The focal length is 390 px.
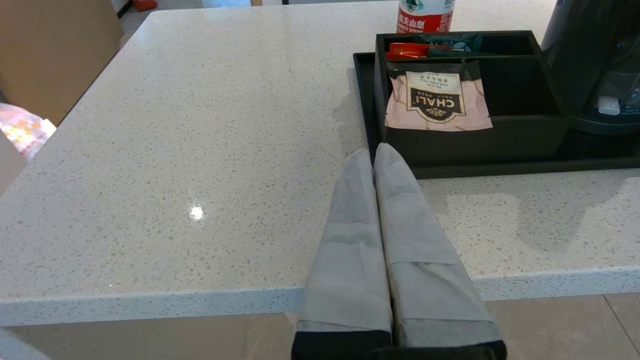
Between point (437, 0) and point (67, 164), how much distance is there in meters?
0.418

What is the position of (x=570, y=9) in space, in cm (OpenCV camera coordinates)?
(23.7, -16.1, 35.3)

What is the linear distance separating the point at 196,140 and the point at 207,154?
0.028m

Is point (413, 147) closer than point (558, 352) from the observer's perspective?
Yes

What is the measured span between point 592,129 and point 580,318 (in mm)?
944

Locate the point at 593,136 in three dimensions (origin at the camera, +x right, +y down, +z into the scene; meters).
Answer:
(0.293, -0.046, 0.399)

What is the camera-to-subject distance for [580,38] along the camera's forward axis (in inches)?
13.86

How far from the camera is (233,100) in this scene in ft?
1.581

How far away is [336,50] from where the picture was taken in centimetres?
56.5

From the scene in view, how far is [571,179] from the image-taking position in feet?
1.177

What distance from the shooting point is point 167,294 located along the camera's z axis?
0.988ft

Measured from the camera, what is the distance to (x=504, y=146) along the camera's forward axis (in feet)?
1.108

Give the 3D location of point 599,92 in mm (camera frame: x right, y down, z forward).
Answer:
(274, -85, 365)

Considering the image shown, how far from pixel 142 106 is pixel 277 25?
0.876 ft

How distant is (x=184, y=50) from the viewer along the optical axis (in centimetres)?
58.3

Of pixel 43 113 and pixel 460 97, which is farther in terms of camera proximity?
pixel 43 113

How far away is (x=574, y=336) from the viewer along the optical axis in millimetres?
1046

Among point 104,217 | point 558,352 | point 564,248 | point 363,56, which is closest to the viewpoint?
point 564,248

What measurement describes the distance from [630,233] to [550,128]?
11.0 centimetres

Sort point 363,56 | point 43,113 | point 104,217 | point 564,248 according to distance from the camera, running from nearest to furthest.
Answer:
point 564,248 → point 104,217 → point 363,56 → point 43,113

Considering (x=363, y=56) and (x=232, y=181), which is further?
(x=363, y=56)

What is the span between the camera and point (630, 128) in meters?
0.384

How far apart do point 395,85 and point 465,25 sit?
366 mm
